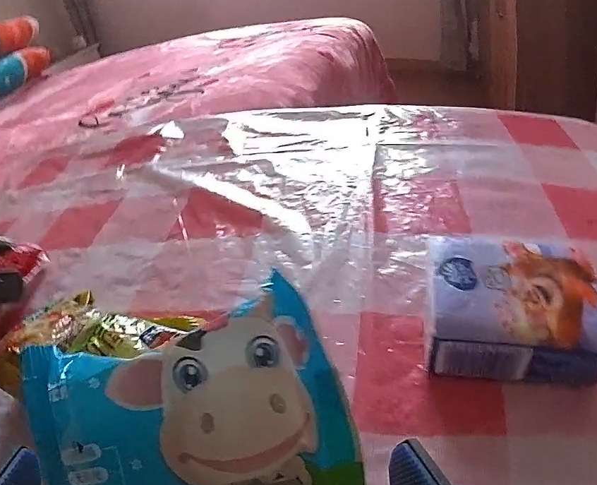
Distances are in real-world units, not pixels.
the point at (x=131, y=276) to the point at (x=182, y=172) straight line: 115 millimetres
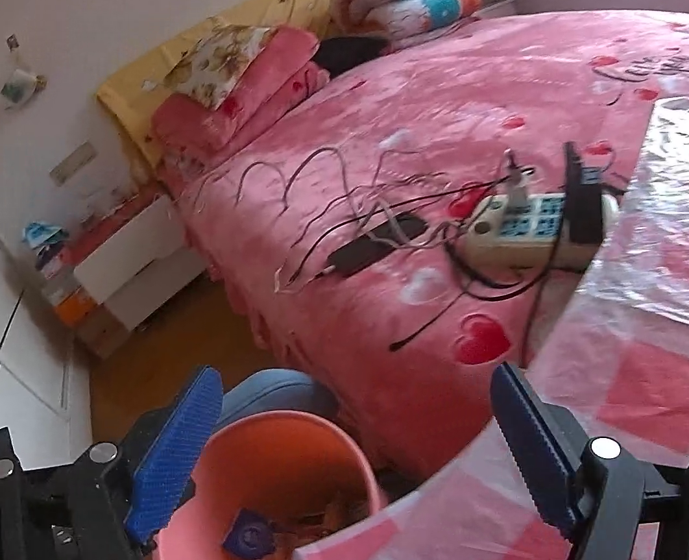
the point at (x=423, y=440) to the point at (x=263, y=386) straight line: 194 millimetres
